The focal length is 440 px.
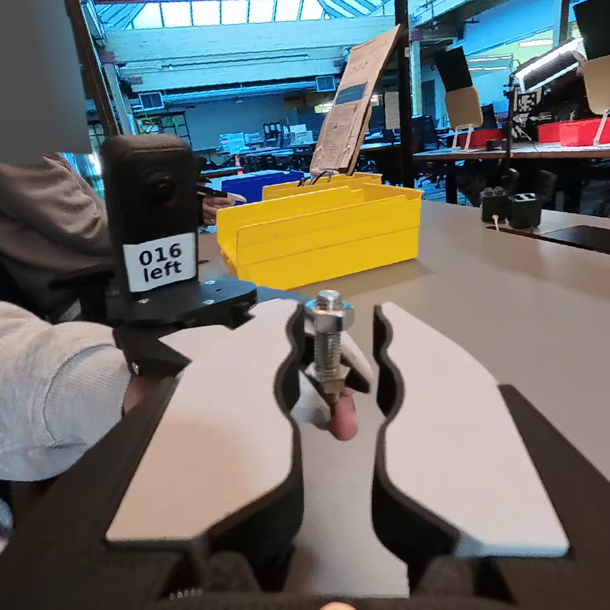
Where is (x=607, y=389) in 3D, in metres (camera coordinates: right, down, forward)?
(0.226, 0.064, 0.302)

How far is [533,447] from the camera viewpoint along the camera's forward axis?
0.07 m

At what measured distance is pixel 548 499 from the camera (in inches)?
2.59

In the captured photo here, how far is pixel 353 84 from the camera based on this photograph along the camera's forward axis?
1462 millimetres

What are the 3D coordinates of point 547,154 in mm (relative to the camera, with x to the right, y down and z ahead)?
(1171, -711, 2045)

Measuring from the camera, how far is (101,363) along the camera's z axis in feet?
0.94

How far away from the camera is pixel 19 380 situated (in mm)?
293

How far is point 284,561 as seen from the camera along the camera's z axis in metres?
0.22

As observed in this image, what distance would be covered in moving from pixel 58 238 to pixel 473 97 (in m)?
2.50

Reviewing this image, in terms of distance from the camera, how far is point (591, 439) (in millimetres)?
258

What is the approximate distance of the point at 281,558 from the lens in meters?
0.22

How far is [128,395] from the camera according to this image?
268 millimetres

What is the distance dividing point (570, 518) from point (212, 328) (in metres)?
0.17

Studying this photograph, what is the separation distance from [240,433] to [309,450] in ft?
0.76

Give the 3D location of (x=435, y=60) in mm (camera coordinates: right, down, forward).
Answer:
(829, -1499, 2749)
